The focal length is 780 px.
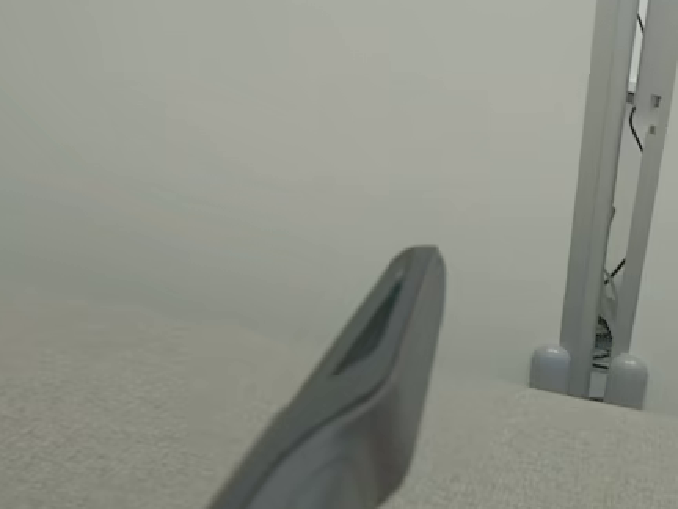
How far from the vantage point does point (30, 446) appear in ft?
1.369

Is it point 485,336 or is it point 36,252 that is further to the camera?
point 36,252

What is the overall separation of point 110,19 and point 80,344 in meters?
0.392

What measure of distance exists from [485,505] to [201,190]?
1.755 ft

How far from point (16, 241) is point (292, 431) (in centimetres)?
92.6

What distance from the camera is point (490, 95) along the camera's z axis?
0.667 meters

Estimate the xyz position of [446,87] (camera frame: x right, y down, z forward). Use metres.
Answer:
(0.090, -0.147, 0.680)

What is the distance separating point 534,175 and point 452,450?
338 mm

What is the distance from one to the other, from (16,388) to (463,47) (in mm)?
405

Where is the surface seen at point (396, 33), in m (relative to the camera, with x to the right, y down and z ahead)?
(0.047, -0.192, 0.682)

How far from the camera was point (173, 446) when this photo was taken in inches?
16.30

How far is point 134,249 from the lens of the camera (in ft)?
2.923

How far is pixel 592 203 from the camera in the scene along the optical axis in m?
0.666

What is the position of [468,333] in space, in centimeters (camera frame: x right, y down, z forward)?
(12.3, 7.8, 76.8)

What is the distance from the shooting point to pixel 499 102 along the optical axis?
66.5 cm

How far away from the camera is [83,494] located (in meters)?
0.385

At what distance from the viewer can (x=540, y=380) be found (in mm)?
749

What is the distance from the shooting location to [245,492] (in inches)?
2.99

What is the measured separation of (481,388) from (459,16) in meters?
0.339
